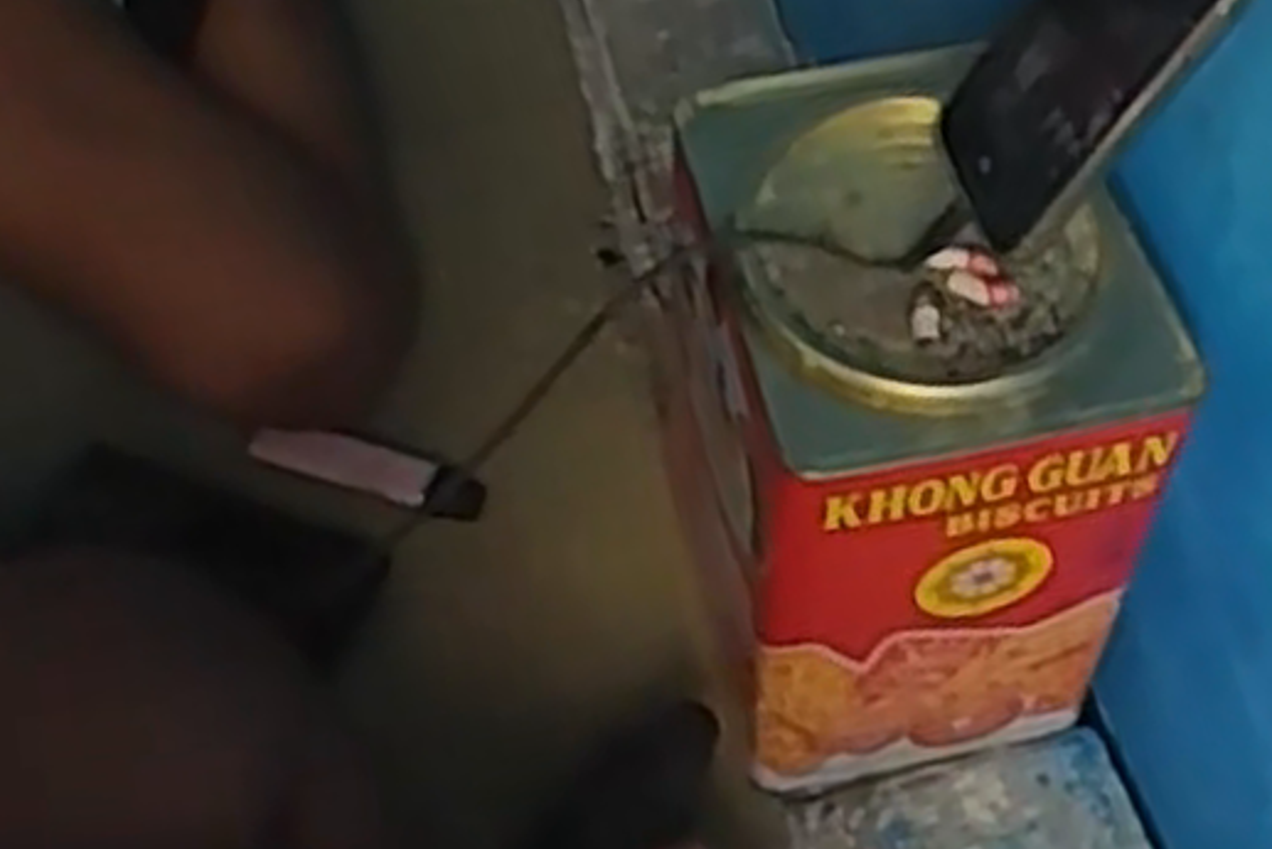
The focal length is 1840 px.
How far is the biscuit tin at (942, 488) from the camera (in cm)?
72.2
